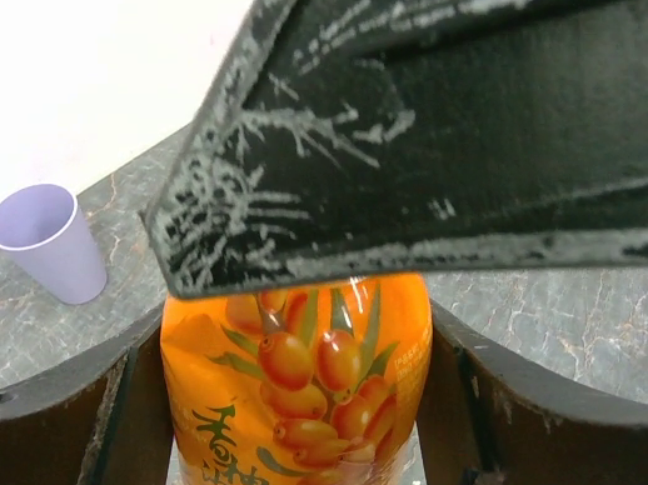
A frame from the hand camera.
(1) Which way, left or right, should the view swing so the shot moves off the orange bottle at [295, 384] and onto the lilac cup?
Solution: left
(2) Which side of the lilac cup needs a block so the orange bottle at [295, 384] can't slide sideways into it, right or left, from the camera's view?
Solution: right
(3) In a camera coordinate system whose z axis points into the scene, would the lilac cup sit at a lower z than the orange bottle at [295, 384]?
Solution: no
